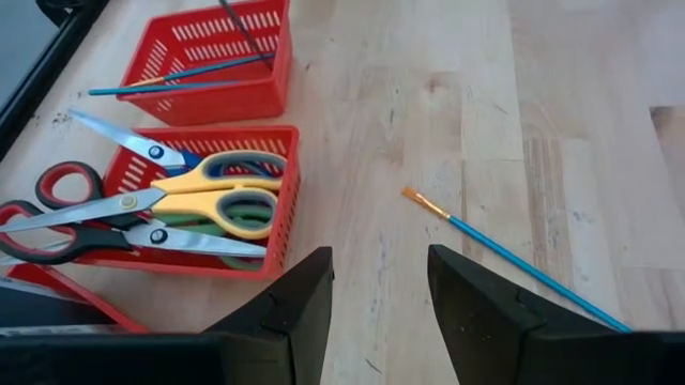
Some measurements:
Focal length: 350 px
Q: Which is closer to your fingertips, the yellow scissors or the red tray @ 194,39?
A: the yellow scissors
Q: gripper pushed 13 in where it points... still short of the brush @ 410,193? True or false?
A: false
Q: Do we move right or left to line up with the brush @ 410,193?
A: right
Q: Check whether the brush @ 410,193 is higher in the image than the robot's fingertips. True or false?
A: true
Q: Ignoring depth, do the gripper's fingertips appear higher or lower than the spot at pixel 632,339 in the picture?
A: higher
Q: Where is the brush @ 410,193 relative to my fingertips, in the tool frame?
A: right 1.6 in; down 1.4 in; forward 6.4 in
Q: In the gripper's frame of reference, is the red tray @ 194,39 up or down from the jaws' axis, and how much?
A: up 3.5 in
